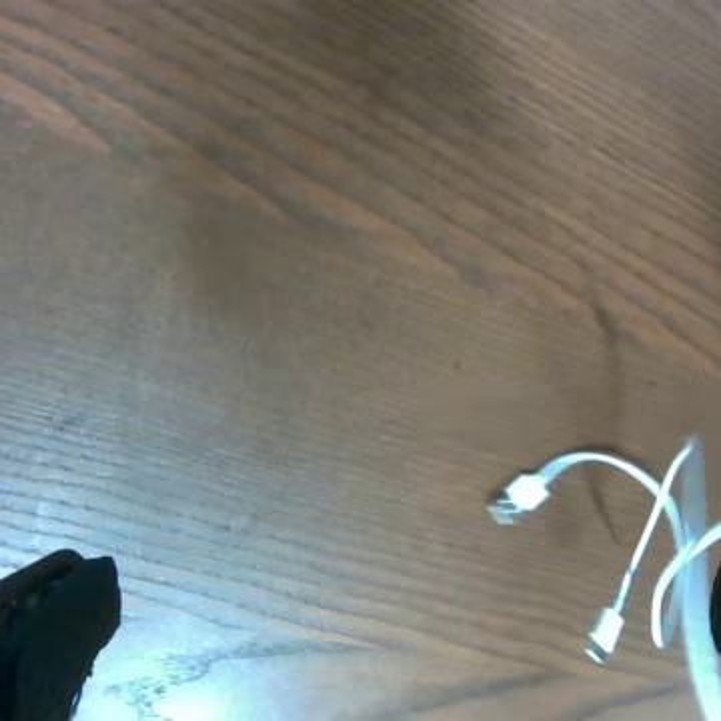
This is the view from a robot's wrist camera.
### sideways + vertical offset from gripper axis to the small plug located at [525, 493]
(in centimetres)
right: 5.4 centimetres and down: 13.6 centimetres

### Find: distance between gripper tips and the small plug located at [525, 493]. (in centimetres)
24.8 centimetres

